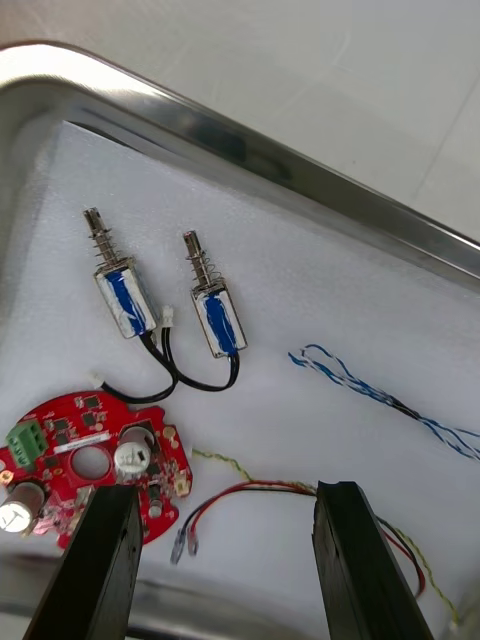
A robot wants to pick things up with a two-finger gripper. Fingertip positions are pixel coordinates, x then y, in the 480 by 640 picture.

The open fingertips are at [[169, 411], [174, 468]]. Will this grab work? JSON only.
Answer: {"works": false, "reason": "slips"}

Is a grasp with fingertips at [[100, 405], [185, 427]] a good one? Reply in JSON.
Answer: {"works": false, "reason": "slips"}

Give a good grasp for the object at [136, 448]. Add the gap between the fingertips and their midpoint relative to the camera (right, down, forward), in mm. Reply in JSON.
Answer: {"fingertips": [[119, 480], [159, 394]], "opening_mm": 60, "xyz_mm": [-44, 61, 184]}

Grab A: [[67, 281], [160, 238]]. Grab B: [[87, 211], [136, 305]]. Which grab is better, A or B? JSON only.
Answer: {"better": "A", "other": "finger_hits_object"}

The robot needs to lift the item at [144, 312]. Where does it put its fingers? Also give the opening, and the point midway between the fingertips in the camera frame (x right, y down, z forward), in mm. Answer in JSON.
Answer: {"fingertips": [[77, 287], [160, 252]], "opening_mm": 38, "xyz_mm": [-47, -17, 164]}

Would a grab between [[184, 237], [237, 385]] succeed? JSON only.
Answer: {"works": true}

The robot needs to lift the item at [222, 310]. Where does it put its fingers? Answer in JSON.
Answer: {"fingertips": [[208, 393], [234, 229]]}

